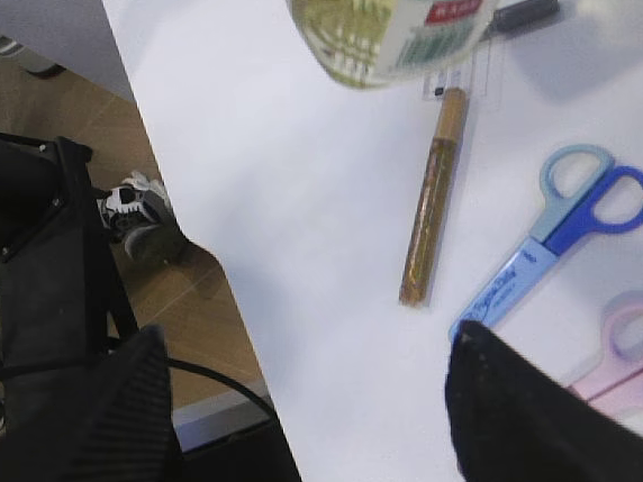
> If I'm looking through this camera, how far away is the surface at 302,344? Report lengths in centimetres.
34.8 cm.
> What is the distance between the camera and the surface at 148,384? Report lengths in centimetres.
10.4 cm.
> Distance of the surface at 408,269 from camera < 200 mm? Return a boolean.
False
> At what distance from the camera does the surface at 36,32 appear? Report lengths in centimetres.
137.0 cm.
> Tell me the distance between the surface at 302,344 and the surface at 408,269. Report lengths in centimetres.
8.8 cm.
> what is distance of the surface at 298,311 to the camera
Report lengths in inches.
14.0 in.
